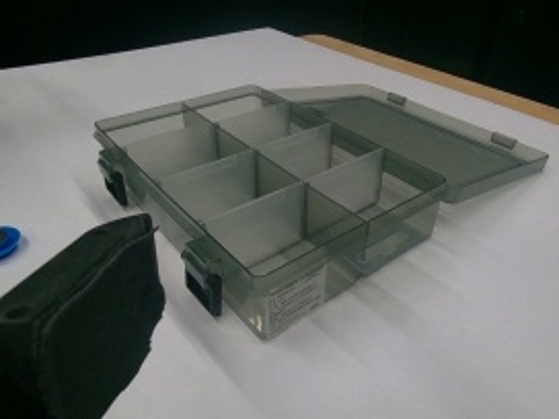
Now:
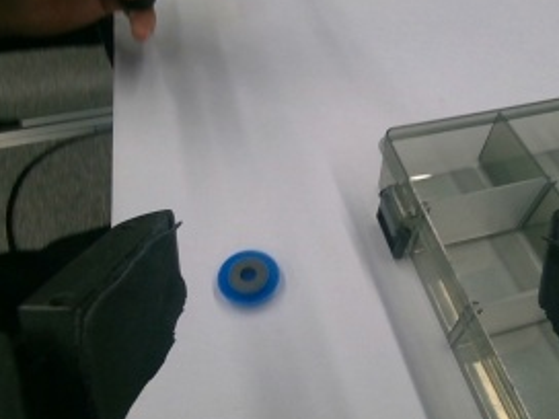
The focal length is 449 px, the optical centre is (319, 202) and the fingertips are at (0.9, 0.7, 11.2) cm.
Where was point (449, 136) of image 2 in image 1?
[152, 125]
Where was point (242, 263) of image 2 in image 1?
out of view
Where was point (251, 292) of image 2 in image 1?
out of view
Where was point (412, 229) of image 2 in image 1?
[120, 170]
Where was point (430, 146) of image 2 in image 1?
[139, 132]
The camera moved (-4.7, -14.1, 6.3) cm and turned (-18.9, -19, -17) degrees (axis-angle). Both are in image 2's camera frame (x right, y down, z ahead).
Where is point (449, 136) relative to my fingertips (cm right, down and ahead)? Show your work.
Match in image 1: (152, 125)
Lens distortion: small
Corrected for the turn = (152, 125) rotated by (18.9, 19, 17) degrees = (351, -61)
Disparity in y = -61 - 136 = -197 px
Pixels from centre = -61 - 202 = -263 px
Depth = (focal length * move down - pixels from centre * move ahead) / disparity = (449 * (-14.1) - (-263) * 6.3) / (-197) = (-6330.9 - (-1656.9)) / (-197) = -4674 / (-197) = 23.7 cm
Right of the camera = (x - centre x) * depth / focal length = (449 - 319) * 23.7 / 449 = 6.9 cm
Down from the camera = (y - centre y) * depth / focal length = (136 - 202) * 23.7 / 449 = -3.5 cm
From the fingertips = (right, down, depth) - fingertips = (6.9, -3.5, 23.7) - (0.9, 0.7, 11.2) = (6.0, -4.2, 12.5) cm
Would closing now pinch that exact spot? no
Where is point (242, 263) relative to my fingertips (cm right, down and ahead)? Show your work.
Match in image 1: out of view, so can't triangulate
Depth by eye ≈ 21.4 cm
Right of the camera = (x - centre x) * depth / focal length = (242 - 319) * 21.4 / 449 = -3.7 cm
Down from the camera = (y - centre y) * depth / focal length = (263 - 202) * 21.4 / 449 = 2.9 cm
From the fingertips = (right, down, depth) - fingertips = (-3.7, 2.9, 21.4) - (0.9, 0.7, 11.2) = (-4.6, 2.2, 10.2) cm
Would closing now pinch that exact spot? no
